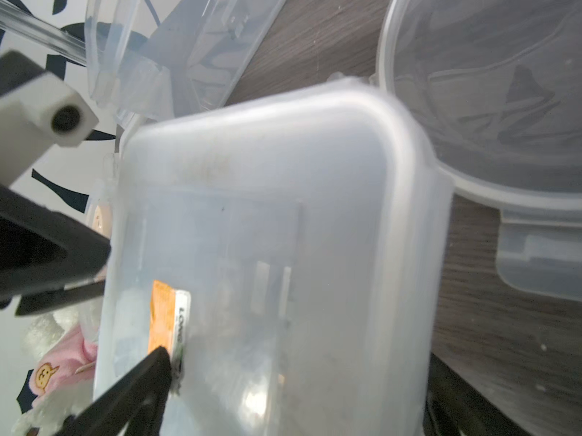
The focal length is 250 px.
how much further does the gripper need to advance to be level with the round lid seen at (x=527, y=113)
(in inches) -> approx. 1.8 inches
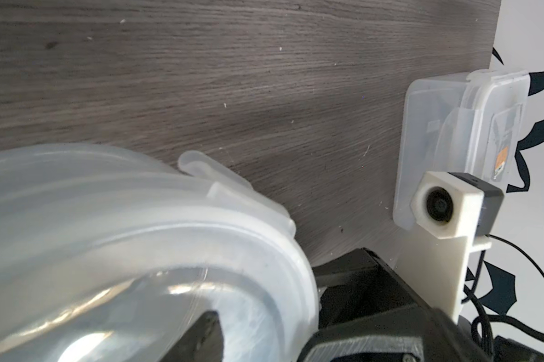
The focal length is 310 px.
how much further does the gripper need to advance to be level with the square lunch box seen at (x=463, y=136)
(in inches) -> approx. 7.1 inches
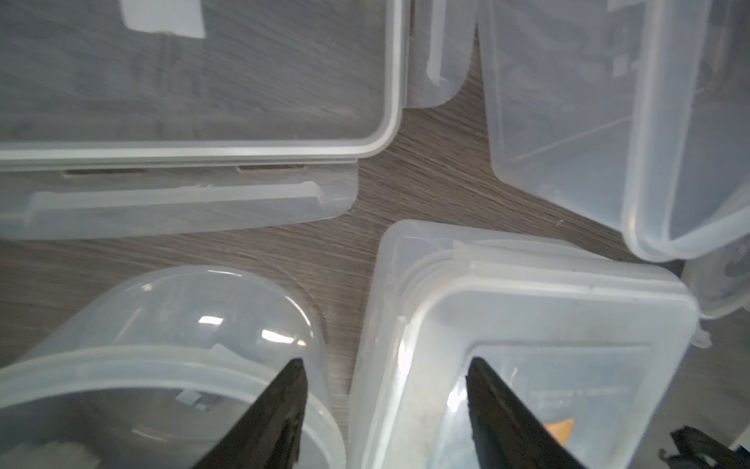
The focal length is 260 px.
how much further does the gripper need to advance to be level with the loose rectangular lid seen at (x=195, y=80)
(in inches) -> approx. 2.6 inches
